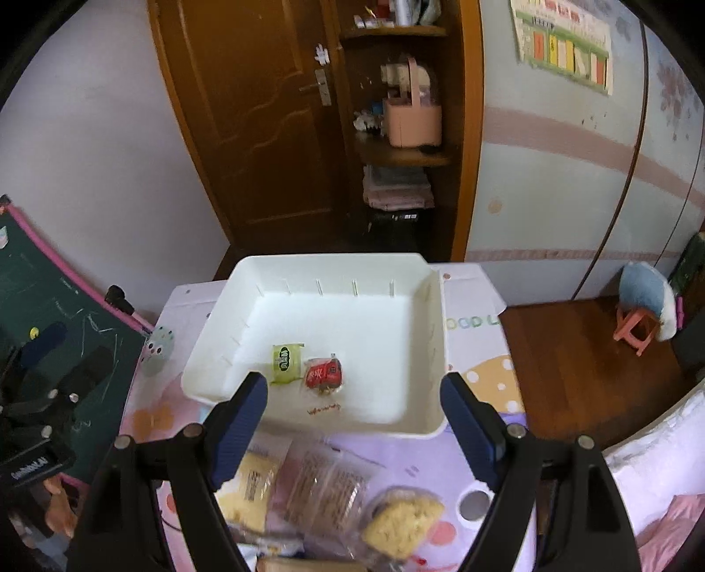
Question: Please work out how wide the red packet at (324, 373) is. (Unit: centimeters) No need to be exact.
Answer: Probably around 5 cm.

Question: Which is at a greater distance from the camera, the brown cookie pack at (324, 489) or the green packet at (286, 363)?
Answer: The more distant is the green packet.

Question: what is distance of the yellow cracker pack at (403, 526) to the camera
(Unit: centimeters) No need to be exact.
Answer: 20 cm.

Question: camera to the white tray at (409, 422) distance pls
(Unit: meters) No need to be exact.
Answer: Its depth is about 0.31 m.

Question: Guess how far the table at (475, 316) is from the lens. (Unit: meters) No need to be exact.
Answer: 0.39 m.

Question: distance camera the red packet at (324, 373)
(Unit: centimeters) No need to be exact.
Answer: Estimated at 33 cm.

